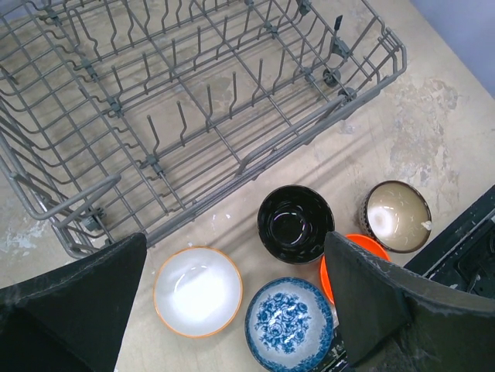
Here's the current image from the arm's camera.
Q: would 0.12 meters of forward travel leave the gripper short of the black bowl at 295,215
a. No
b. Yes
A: b.
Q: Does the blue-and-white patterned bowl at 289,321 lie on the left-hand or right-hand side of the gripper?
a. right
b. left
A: a.
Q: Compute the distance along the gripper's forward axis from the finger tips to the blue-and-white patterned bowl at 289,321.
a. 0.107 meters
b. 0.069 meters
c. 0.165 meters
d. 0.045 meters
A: b.
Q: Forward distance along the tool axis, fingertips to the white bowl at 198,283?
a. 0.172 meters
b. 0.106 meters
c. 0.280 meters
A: b.
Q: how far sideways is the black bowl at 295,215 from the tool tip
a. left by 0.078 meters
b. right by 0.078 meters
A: b.
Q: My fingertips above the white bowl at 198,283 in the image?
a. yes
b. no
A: a.
